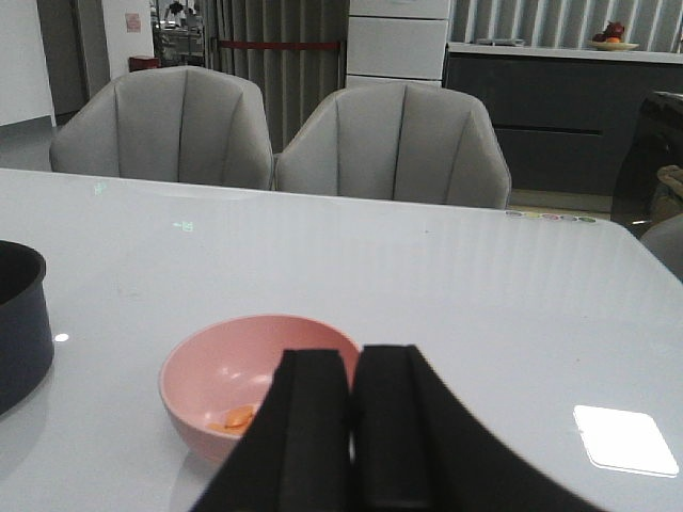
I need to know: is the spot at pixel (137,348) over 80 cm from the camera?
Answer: no
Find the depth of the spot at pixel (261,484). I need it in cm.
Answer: 7.1 cm
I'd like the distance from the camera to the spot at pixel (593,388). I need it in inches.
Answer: 17.6 in
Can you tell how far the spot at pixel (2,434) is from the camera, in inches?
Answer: 14.5 in
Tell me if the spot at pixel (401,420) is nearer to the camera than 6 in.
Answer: yes
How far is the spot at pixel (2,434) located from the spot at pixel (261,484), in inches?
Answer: 15.2 in
